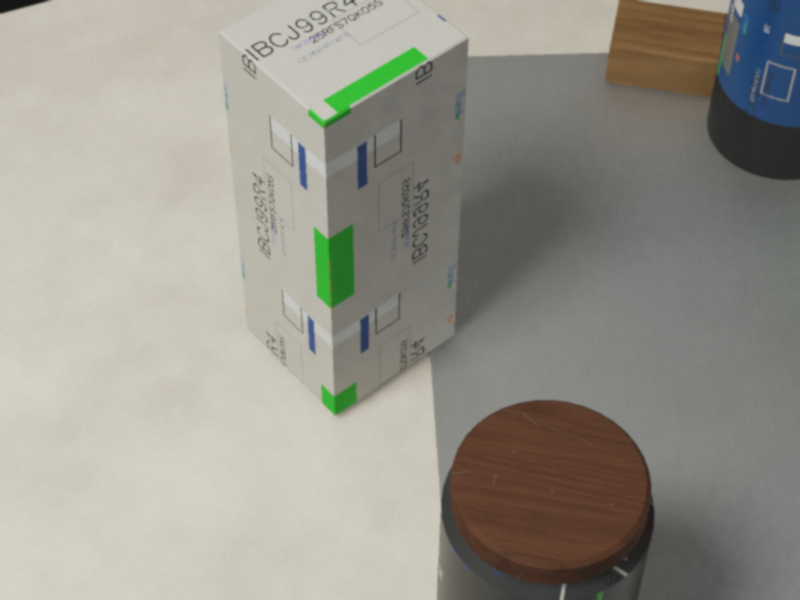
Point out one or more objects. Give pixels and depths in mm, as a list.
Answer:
- box [347, 184]: 726 mm

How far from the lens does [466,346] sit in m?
0.870

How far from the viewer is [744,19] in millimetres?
881

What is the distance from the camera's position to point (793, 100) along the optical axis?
89.5cm

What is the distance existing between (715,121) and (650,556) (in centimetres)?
26.3

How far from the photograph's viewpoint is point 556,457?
0.674m

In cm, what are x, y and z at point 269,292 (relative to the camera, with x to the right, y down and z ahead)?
(-6.1, -0.3, 82.6)

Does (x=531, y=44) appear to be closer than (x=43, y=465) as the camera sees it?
No

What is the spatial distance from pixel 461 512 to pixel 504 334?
0.226m

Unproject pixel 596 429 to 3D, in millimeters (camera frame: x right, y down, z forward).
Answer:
(75, 50, 682)

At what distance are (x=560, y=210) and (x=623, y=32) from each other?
0.376 ft

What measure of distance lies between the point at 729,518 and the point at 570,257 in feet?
0.549

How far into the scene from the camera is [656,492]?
32.22 inches

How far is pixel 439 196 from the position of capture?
0.782 meters

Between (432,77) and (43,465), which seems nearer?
(432,77)

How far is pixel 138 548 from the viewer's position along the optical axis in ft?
2.629

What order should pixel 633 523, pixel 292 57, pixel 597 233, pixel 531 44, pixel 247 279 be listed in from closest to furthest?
pixel 633 523, pixel 292 57, pixel 247 279, pixel 597 233, pixel 531 44

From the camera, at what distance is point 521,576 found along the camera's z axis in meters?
0.654
